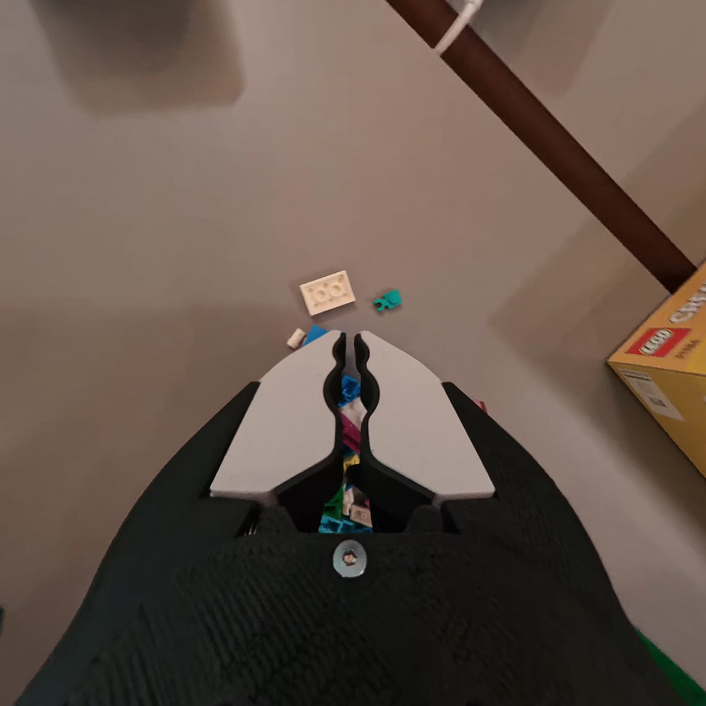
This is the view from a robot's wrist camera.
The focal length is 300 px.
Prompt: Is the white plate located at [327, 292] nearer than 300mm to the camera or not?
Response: Yes

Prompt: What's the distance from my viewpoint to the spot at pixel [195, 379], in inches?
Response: Roughly 6.1in

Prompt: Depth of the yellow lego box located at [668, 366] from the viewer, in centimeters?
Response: Roughly 14.2cm

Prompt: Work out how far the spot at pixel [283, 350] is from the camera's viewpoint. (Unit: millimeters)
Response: Roughly 157mm

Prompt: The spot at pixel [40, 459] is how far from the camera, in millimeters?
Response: Roughly 151mm

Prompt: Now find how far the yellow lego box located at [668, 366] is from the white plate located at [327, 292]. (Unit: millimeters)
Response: Roughly 169mm

